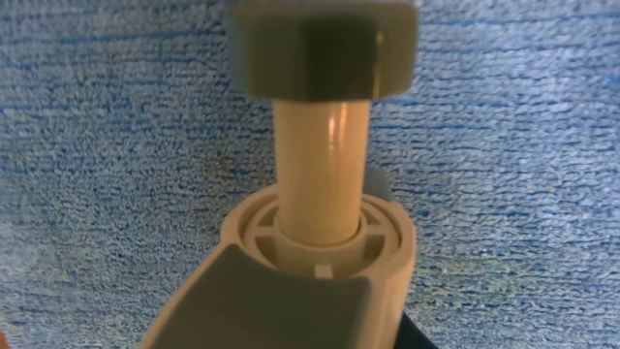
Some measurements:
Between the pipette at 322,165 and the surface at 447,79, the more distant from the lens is the surface at 447,79.
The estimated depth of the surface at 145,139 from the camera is 112 mm.
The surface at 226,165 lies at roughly 112 mm from the camera.
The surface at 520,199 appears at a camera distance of 104 mm.
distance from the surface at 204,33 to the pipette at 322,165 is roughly 62 mm
